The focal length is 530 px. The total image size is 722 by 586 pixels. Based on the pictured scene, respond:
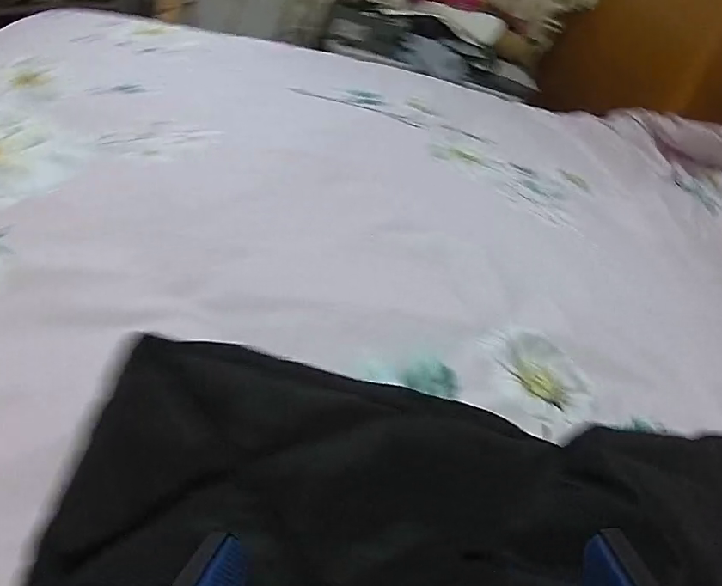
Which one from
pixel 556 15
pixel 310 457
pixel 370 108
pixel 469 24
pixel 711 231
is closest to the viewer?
pixel 310 457

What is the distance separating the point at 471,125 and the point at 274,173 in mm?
479

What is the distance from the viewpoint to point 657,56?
1.30 meters

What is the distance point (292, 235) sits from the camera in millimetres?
434

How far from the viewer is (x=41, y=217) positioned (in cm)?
34.7

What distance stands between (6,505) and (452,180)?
568 millimetres

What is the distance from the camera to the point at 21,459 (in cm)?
21.3

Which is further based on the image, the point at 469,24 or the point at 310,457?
the point at 469,24

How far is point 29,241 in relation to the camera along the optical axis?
1.065ft

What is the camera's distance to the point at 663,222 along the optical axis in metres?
0.81

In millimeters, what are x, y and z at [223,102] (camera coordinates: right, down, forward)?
(-172, -243, 620)

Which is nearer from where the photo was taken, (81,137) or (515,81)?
(81,137)

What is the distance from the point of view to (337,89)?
789 millimetres

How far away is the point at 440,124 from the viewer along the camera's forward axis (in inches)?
31.61

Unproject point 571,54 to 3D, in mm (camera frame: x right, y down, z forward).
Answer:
(727, -905, 1689)

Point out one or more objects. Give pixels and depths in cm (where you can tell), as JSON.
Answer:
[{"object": "black quilted jacket", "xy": [419, 535]}, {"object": "pink floral bedspread", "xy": [246, 191], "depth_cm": 46.4}]

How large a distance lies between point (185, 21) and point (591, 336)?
5.692 feet

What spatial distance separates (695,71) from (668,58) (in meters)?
0.12
